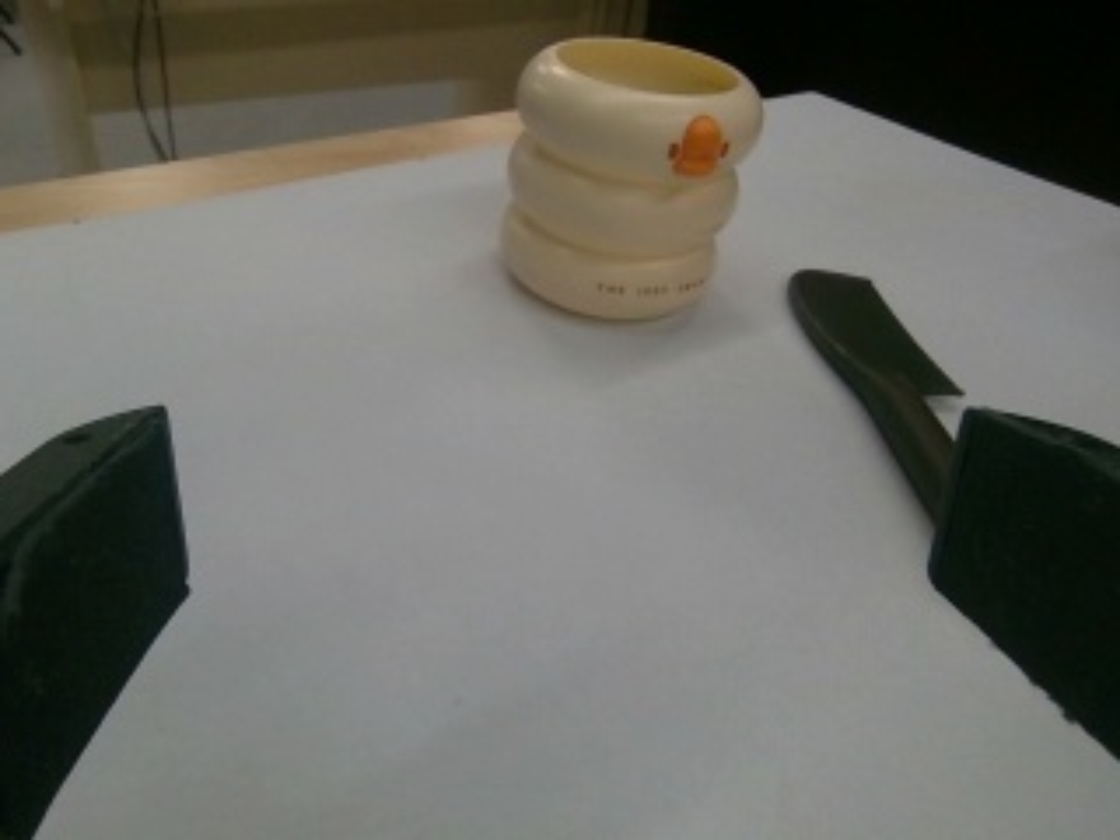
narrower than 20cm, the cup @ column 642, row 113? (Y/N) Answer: Y
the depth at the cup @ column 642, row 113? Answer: Its depth is about 28.2cm.
